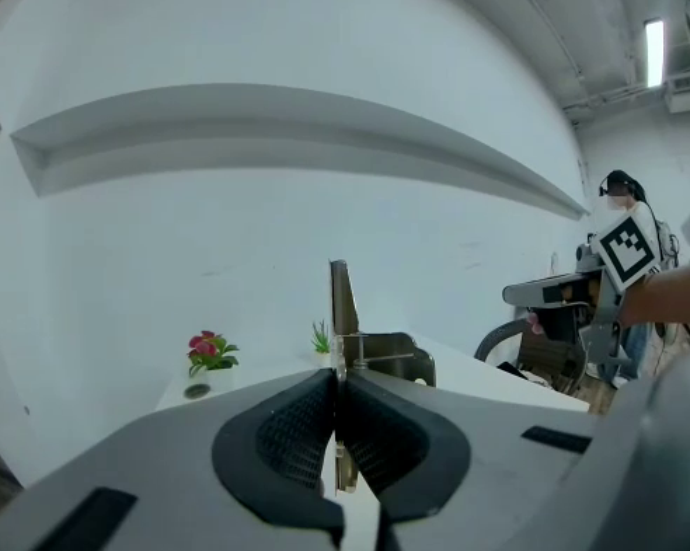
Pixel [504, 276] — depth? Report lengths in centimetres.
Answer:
I'd say 114.8 cm.
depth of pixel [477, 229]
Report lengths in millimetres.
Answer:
Roughly 995 mm from the viewpoint.
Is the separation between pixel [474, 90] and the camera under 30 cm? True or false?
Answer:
False
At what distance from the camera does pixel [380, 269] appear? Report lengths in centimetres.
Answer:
I'd say 76.2 cm.
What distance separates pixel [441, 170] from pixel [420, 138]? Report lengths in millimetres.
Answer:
It's about 193 mm.
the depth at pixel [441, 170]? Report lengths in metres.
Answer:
Close to 0.866 m.
